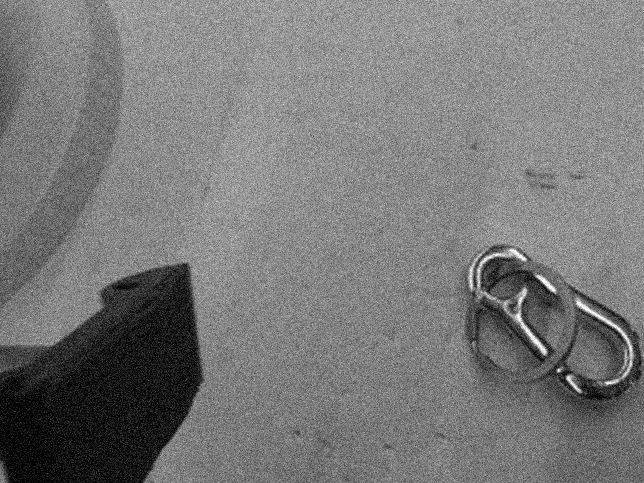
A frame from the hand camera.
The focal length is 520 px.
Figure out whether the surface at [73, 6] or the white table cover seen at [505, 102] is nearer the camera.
The white table cover seen at [505, 102].
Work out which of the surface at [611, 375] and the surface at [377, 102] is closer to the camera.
The surface at [611, 375].
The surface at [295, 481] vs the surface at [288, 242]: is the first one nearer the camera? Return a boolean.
True
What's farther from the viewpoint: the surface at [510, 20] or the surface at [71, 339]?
The surface at [510, 20].
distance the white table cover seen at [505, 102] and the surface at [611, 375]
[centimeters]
~7.9 cm.
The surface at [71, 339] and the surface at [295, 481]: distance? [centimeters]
~8.0 cm.
